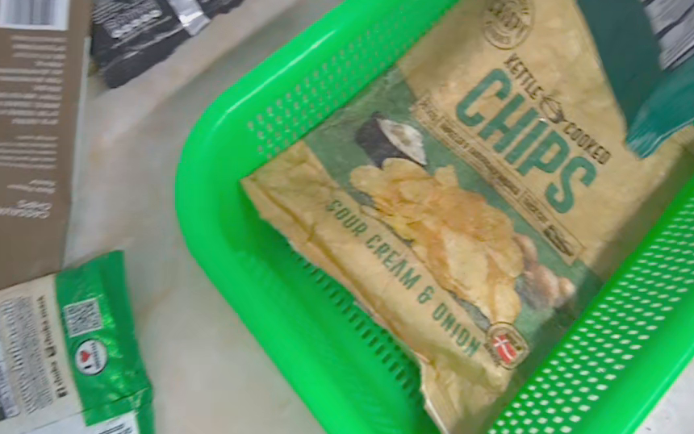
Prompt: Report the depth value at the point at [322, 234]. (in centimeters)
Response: 32.9cm.

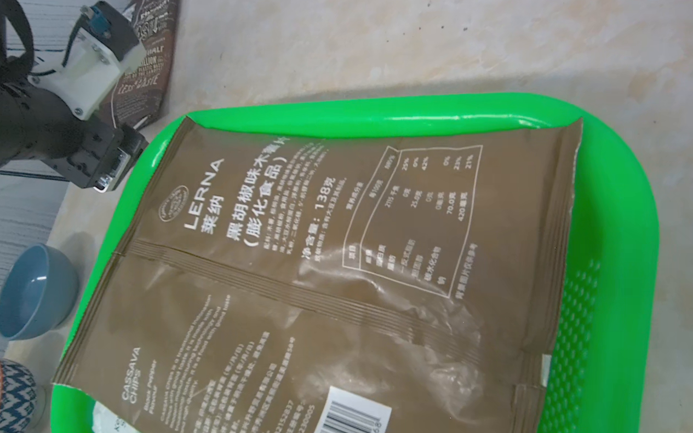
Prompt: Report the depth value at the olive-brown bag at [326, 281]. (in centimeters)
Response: 18.9cm.

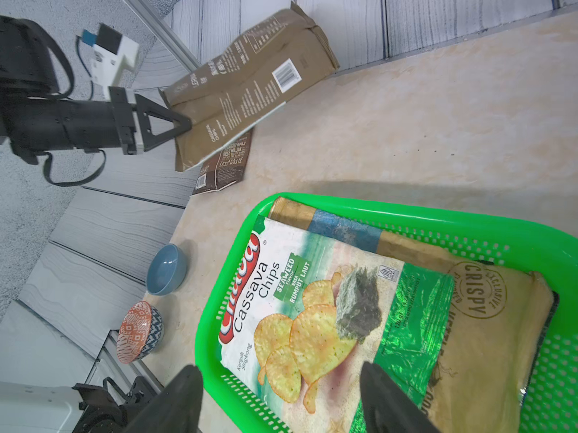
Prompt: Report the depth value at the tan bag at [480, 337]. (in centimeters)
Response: 18.8cm.

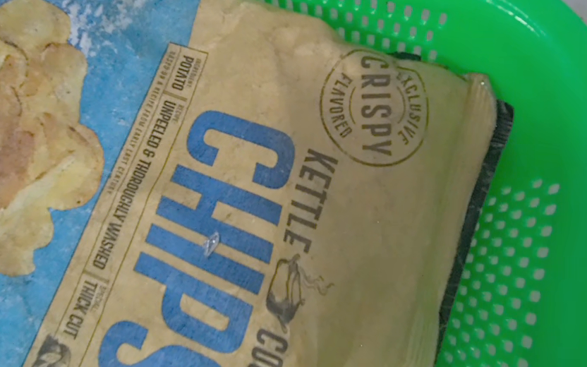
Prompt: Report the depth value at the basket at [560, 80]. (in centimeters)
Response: 17.0cm.

